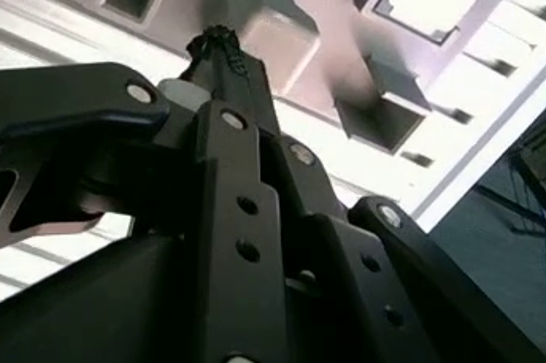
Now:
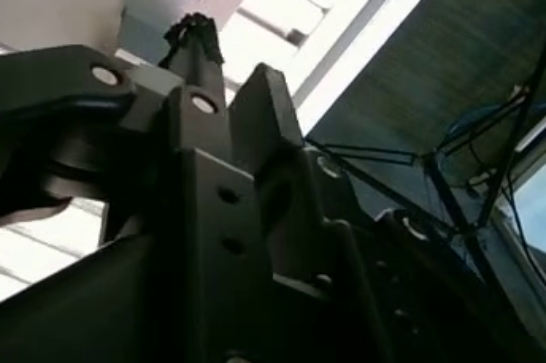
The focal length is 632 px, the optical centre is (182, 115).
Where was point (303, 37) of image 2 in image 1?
[512, 68]
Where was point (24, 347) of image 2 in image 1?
on the gripper
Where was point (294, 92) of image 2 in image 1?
[500, 115]
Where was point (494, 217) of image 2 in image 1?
out of view
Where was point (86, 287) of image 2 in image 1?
on the gripper
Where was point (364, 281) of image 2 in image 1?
on the gripper
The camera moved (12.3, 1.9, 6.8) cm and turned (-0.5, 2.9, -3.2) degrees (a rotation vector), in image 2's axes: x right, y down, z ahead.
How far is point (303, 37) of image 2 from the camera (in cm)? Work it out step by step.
In image 1: (512, 68)
Lens distortion: small
Corrected for the turn = (512, 68) rotated by (0.5, -2.9, 3.2) degrees = (475, 81)
Shift in x = 475 - 303 = 172 px
Pixels from centre = 475 - 182 = 293 px
Depth = (focal length * move right - pixels from centre * move ahead) / shift = (632 * 12.3 - 293 * 6.8) / 172 = (7773.6 - 1992.4) / 172 = 5781.2 / 172 = 33.6 cm
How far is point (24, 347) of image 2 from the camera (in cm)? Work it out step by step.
In image 1: it moves with the camera, so can't triangulate
Depth by eye: about 6.6 cm
